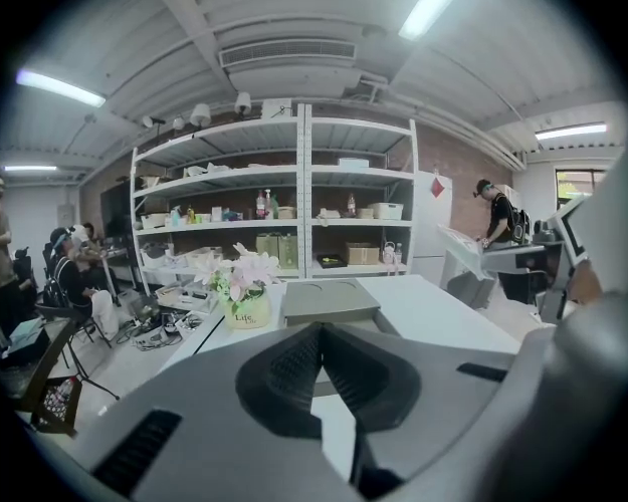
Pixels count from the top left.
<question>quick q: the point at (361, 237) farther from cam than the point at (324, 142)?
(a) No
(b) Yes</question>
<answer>b</answer>
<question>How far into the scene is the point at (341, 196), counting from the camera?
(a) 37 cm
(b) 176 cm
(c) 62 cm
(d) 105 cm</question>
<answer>b</answer>
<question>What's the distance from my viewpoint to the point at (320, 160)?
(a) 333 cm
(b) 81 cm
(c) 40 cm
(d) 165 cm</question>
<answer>d</answer>
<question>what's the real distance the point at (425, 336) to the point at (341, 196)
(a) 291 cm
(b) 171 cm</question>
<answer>b</answer>
